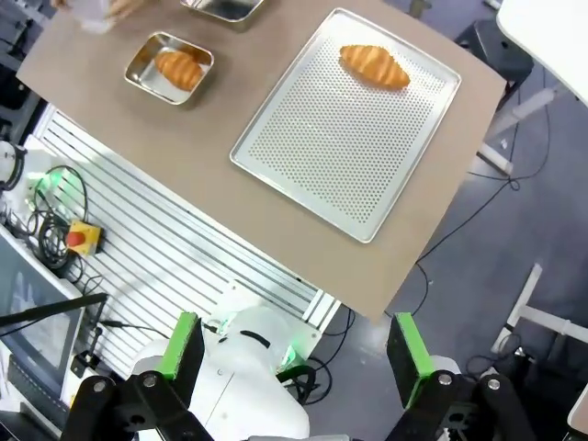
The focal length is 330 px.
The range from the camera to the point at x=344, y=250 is 2.0 ft.
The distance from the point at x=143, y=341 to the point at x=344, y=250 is 1.9 ft.
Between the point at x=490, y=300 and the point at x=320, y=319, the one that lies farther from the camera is the point at x=490, y=300.
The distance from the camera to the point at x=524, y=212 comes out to 4.7 ft.
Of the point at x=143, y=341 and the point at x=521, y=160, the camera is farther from the point at x=521, y=160.
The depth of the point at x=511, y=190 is 4.7 ft.
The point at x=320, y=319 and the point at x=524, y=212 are 4.4 ft apart.
